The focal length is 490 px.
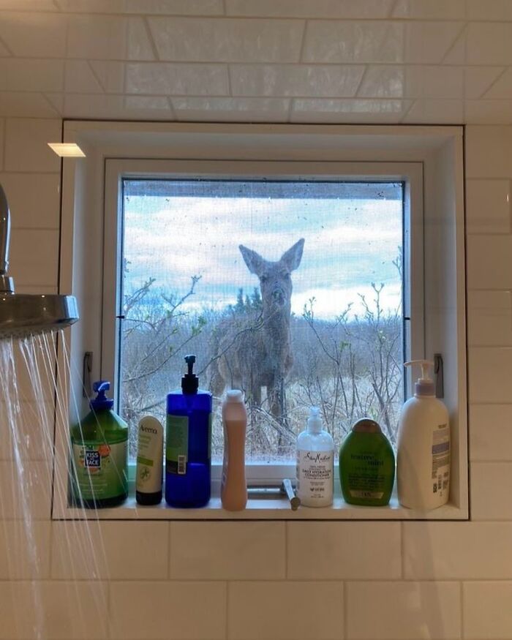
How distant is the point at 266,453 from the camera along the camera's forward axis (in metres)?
1.04

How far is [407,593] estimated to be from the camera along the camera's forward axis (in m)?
0.91

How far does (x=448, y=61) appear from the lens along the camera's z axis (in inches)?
28.6

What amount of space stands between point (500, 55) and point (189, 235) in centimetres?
64

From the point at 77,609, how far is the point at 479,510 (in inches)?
29.9

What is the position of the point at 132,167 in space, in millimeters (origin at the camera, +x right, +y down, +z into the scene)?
(-263, -323, 1043)

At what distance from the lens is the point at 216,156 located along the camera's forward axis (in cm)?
104

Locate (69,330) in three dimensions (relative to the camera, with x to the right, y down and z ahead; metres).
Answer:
(-0.35, 0.02, 0.92)

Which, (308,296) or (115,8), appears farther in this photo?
(308,296)

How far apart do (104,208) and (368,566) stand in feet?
2.91

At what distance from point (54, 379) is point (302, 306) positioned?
0.52 meters

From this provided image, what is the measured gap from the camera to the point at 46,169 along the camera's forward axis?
3.08 ft

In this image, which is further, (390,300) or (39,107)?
(390,300)

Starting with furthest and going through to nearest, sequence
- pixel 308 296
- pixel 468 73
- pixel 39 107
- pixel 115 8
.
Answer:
pixel 308 296 > pixel 39 107 > pixel 468 73 > pixel 115 8

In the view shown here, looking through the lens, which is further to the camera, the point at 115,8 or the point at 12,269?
the point at 12,269

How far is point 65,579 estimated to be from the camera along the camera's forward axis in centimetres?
90

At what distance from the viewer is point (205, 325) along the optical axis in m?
1.05

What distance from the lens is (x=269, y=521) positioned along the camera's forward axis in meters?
0.91

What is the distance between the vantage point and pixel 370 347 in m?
1.06

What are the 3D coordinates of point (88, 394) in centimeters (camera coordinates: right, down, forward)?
(-34, 15, 101)

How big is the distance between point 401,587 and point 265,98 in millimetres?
919

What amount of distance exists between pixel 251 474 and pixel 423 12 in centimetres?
85

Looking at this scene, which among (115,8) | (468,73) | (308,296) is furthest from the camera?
(308,296)
